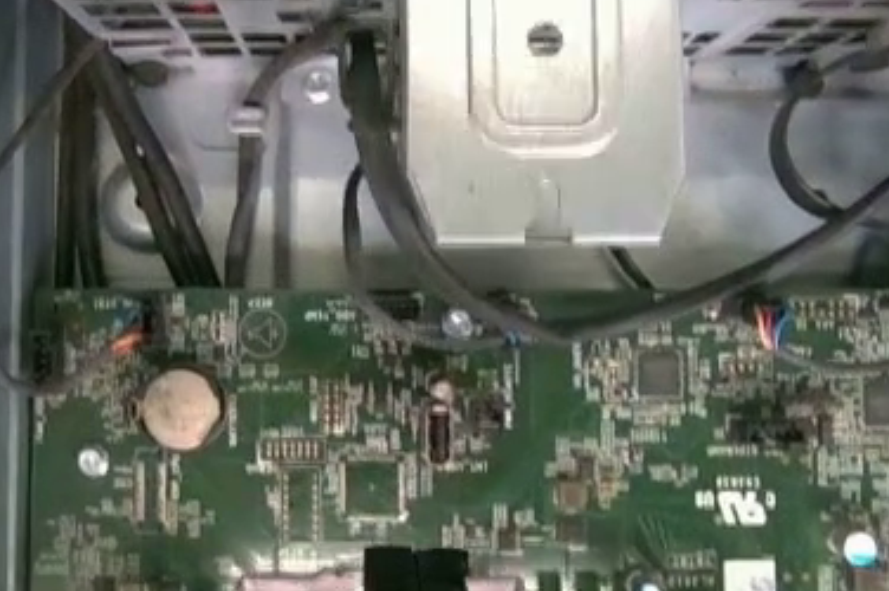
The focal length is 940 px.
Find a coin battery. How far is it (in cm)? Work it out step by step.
Location: (180, 405)
Opposite edges: (163, 374), (200, 448)
Size in pixels = √((200 − 163)² + (448 − 374)²) = 83 px
Real size ≈ 2.1 cm
Distance = focal length × real size / size in pixels = 940 × 2.1 / 83 = 23.8 cm
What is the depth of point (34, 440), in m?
0.243
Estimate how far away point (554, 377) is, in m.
0.242
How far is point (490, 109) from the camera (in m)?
0.163
